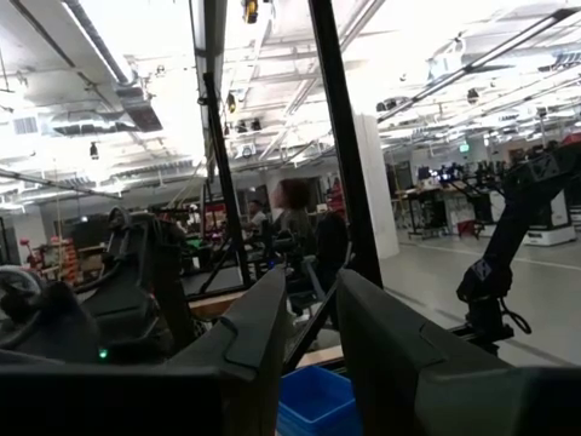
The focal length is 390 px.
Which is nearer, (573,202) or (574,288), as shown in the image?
(574,288)

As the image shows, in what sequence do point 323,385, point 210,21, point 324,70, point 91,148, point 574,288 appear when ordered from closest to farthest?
point 323,385 → point 324,70 → point 210,21 → point 574,288 → point 91,148

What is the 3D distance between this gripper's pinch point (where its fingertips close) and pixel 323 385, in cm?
59.2

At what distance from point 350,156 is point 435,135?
17.241 feet

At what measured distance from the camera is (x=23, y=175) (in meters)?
5.04

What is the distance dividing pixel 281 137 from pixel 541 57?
3417 mm

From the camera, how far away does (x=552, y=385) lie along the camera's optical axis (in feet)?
0.12

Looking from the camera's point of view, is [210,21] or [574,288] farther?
[574,288]

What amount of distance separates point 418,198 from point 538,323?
2880 mm

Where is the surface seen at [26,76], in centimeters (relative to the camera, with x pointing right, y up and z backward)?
(-269.0, 143.5, -389.3)

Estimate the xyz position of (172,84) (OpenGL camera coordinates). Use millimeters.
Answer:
(-1321, 1495, -4351)

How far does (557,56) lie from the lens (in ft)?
16.15

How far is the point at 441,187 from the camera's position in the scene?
5.58 meters

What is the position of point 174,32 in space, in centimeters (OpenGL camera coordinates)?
(-106.4, 170.9, -357.4)

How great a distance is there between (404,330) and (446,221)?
594.9 centimetres

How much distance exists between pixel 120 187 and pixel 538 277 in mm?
5055

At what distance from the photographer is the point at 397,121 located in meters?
5.55

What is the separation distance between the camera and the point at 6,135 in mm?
4514

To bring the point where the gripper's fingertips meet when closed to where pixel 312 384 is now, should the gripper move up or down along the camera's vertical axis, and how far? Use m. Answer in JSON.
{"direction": "down", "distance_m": 0.259}

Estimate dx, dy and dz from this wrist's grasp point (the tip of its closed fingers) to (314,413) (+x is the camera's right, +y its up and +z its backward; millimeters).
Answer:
(31, -298, -524)

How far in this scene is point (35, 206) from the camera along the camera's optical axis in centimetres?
507.7

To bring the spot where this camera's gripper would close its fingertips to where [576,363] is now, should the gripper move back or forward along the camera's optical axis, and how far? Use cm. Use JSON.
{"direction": "forward", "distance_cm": 221.3}

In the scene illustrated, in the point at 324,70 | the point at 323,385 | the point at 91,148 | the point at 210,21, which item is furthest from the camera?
the point at 91,148

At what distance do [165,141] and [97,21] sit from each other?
7.046 feet

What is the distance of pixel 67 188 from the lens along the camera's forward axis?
514.3cm

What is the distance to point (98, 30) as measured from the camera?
3265mm
